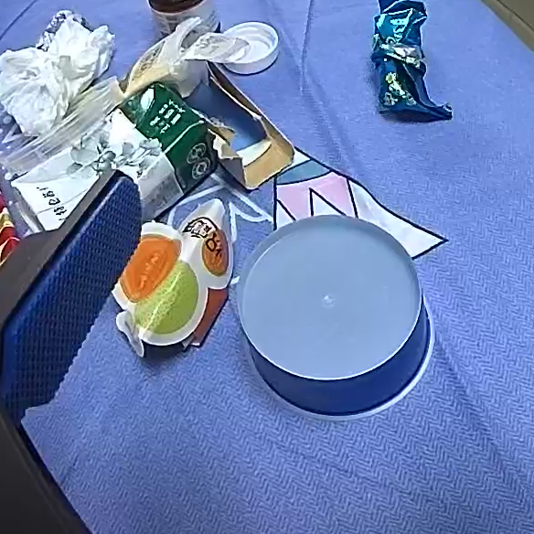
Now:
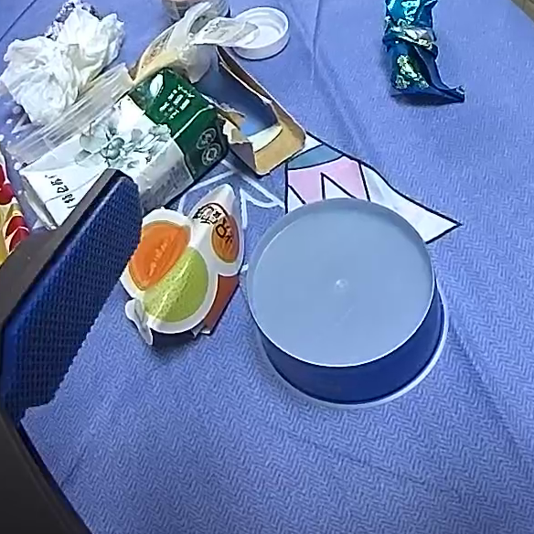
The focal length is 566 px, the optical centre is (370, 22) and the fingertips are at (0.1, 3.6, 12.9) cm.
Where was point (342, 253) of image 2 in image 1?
[330, 268]
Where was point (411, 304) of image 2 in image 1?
[397, 318]
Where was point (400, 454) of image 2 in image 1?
[386, 465]
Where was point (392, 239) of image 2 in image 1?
[379, 254]
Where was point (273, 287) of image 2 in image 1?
[262, 301]
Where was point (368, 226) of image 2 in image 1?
[355, 242]
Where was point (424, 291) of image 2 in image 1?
[411, 306]
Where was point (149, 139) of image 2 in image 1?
[140, 153]
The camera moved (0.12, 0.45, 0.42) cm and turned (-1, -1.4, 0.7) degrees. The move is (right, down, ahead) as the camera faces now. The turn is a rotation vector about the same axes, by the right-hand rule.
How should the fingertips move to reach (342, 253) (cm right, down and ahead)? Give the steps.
Same point in image 1: (330, 268)
Lens distortion: too large to triangulate
Depth ≈ 19.9 cm
Right of the camera ≈ -1.0 cm
Down from the camera ≈ 8.6 cm
Offset = (right, down, depth) − fingertips = (-1.0, 8.6, 19.9) − (0.1, 3.6, 12.9) = (-1.1, 5.0, 7.0) cm
Is that point where the fingertips would close? no
